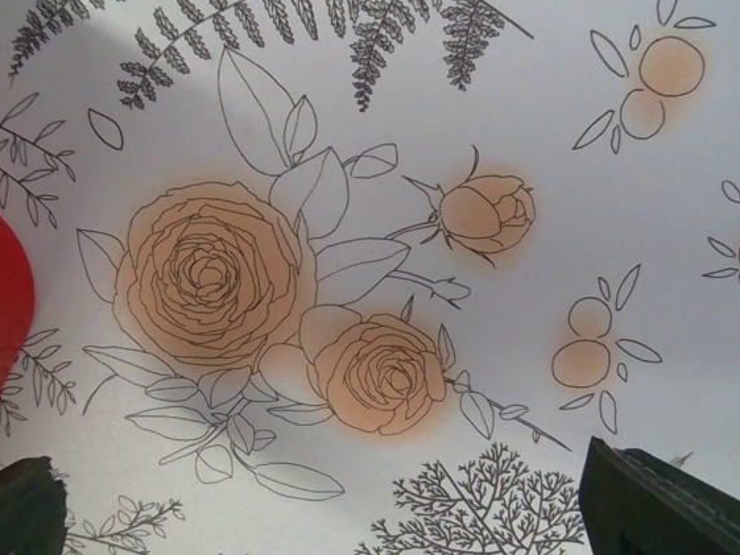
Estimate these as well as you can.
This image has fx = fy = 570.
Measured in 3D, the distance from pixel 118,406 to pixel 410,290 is 2.7 in.
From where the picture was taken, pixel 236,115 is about 4.3 in away.
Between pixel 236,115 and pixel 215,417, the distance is 2.5 in.
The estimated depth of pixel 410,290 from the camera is 4.7 in.
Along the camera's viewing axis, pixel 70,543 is 4.8 in out.
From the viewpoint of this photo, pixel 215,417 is 4.7 in away.
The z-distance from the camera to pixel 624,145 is 4.6 in.
